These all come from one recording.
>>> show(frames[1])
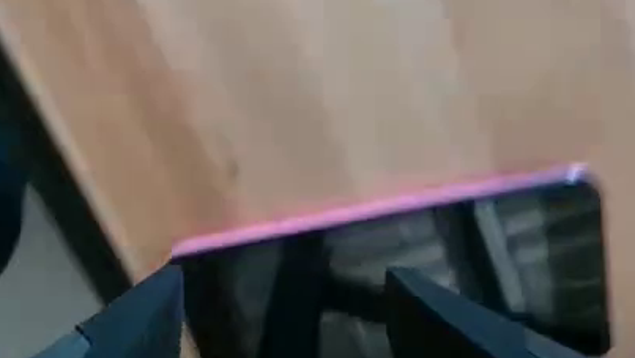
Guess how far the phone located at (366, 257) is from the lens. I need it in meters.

0.194 m

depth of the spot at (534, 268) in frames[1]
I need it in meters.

0.192 m

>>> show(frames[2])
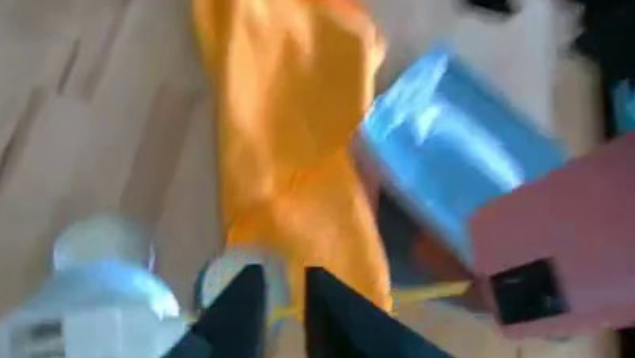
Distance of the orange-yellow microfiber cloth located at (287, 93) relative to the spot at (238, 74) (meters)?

0.041 m

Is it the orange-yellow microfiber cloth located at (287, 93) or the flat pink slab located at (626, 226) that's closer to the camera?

The flat pink slab

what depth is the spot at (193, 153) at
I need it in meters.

0.379 m

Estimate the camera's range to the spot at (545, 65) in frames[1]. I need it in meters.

0.172 m

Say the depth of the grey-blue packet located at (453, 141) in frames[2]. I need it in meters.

0.442 m

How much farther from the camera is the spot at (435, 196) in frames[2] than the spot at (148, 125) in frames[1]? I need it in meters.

0.230 m

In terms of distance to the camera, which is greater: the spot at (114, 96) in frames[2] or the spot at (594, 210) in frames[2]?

The spot at (114, 96) in frames[2]

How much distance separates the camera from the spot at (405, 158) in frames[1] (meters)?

0.183 m

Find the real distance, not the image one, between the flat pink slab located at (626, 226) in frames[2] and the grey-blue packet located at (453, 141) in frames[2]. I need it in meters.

0.220 m

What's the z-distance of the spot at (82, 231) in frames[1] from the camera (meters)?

0.198 m

